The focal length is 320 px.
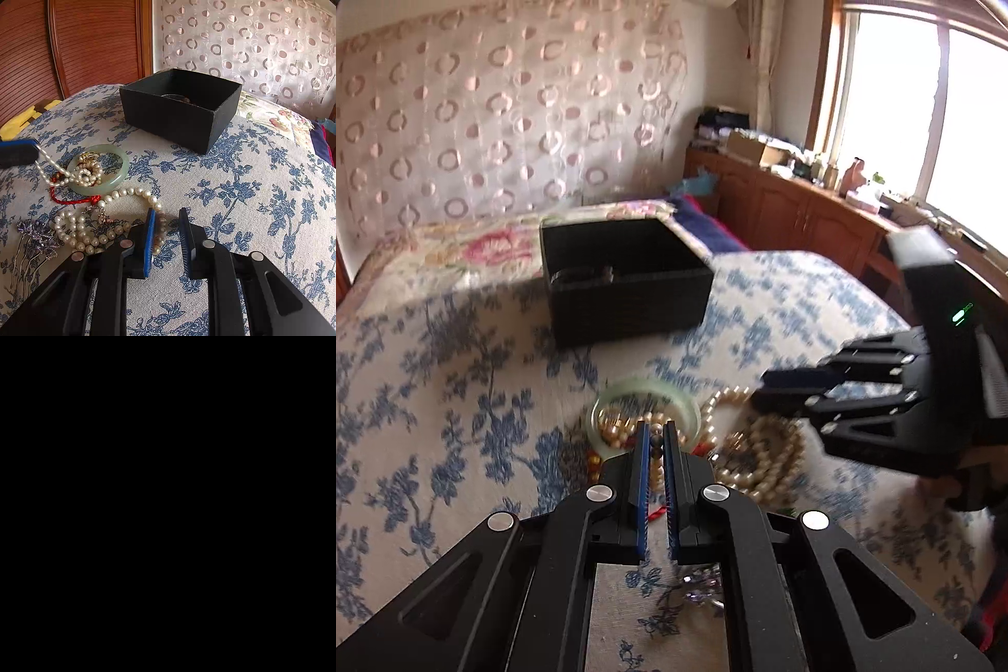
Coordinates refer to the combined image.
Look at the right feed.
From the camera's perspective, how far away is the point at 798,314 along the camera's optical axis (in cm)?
32.5

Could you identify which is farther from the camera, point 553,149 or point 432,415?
point 553,149

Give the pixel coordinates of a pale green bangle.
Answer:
(646, 413)

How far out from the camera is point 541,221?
1156 millimetres

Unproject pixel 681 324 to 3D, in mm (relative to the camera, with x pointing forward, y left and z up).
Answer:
(270, -8, 10)

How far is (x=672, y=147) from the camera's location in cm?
198.4

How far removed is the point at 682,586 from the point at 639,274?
0.949 ft

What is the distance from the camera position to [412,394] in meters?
0.18

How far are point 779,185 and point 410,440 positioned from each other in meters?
1.75

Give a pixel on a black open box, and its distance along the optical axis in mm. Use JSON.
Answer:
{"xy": [629, 281], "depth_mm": 221}

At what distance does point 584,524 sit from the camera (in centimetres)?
6.4

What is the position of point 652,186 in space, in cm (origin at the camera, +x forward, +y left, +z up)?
(209.3, 12.8, 106.5)

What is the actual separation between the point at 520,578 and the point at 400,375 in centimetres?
23.3

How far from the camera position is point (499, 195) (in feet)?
5.41

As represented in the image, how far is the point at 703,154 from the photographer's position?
191.3 cm

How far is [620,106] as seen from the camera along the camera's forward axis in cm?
163.5

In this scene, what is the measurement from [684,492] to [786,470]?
0.13 m

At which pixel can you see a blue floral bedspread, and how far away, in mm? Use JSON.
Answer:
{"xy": [450, 373], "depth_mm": 202}

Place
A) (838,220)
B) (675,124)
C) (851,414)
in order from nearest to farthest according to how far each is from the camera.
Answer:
(851,414)
(838,220)
(675,124)

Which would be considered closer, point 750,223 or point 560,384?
point 560,384
